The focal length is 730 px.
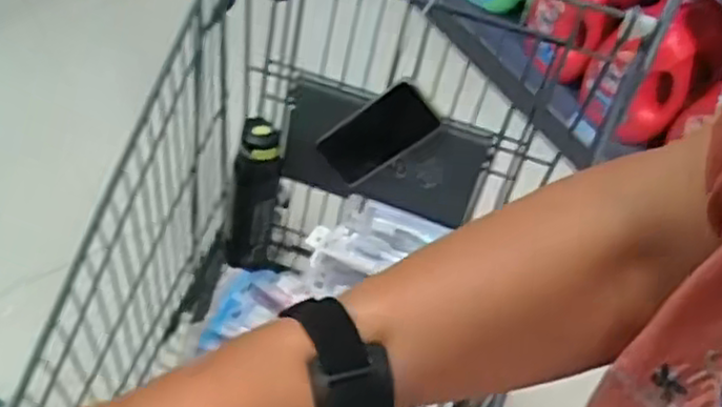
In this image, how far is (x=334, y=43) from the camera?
1.038m

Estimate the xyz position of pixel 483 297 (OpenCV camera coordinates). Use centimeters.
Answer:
(5.4, 4.1, 32.7)

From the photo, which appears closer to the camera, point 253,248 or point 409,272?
point 409,272

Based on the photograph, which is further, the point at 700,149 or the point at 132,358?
the point at 132,358

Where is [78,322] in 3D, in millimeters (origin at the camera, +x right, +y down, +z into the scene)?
(-264, 111, 675)

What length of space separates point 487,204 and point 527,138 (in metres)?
0.097

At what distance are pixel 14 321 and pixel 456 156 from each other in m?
1.026

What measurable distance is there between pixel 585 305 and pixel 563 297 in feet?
0.040

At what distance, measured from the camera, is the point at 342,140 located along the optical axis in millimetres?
929

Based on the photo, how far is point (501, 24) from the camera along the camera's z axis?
149.0 centimetres

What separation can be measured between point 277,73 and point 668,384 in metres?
0.696

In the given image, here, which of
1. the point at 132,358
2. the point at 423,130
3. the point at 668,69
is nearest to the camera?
the point at 132,358

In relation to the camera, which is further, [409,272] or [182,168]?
[182,168]

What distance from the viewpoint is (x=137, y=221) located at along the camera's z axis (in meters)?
0.758

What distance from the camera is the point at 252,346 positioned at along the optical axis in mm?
312

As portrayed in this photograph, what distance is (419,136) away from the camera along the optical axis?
90.0 cm

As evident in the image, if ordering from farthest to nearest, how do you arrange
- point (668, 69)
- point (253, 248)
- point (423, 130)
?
point (668, 69) > point (253, 248) > point (423, 130)

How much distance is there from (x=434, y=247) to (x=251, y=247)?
0.682 meters

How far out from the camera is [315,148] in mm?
947

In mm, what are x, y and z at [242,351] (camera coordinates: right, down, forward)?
(-51, 63, 311)

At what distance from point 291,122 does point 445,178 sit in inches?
8.19

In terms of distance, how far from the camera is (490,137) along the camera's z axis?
886mm

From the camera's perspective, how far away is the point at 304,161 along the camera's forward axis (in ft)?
3.152
